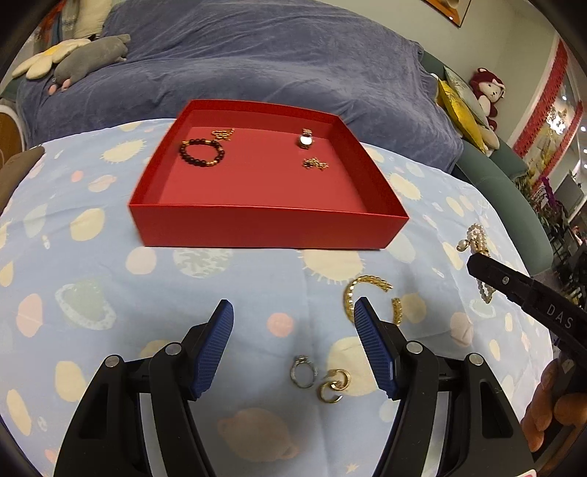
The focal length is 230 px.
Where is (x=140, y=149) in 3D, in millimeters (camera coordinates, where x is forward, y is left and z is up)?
(239, 213, 134)

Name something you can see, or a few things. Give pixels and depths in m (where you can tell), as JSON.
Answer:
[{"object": "gold bangle", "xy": [370, 290]}, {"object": "tabletop", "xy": [109, 257], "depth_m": 0.150}]

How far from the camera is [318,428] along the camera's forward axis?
120 millimetres

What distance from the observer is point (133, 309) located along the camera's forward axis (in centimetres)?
13.5

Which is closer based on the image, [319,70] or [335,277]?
[335,277]

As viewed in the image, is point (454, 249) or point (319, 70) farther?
point (319, 70)

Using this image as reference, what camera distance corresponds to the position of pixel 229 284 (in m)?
0.172

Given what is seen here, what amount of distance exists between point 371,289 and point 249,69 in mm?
819

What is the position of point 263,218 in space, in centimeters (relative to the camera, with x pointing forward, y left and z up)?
(16.7, 2.4, 2.1)

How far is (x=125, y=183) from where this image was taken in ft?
0.655

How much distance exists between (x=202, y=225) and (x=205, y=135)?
0.685 feet

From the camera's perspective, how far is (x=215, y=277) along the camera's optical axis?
171mm

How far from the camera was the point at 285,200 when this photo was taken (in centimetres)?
24.4

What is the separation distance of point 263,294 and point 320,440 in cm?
12.2

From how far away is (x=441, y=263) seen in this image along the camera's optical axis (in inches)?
10.00

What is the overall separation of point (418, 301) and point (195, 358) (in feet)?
0.708

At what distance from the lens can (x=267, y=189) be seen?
9.74 inches

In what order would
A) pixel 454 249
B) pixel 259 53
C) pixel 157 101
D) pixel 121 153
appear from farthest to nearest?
pixel 259 53 > pixel 157 101 > pixel 454 249 > pixel 121 153
